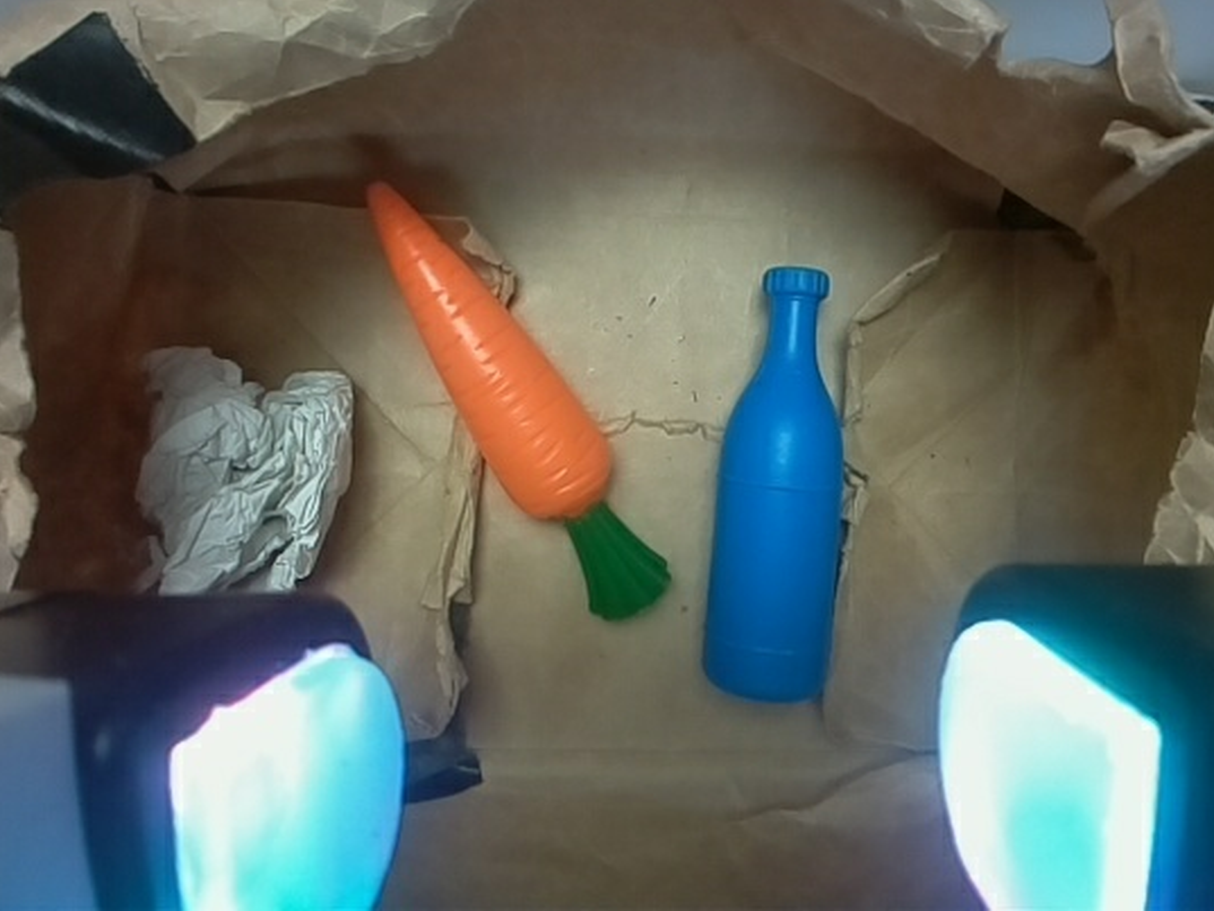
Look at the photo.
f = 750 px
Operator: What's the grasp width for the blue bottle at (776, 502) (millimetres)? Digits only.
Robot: 31
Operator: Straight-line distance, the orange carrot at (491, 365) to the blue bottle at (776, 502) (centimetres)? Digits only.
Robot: 7.8
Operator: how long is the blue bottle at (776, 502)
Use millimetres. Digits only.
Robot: 110
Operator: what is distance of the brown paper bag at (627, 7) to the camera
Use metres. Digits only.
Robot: 0.174
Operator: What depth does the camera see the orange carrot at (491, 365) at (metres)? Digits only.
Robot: 0.183
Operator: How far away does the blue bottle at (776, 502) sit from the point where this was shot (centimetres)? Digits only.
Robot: 18.5
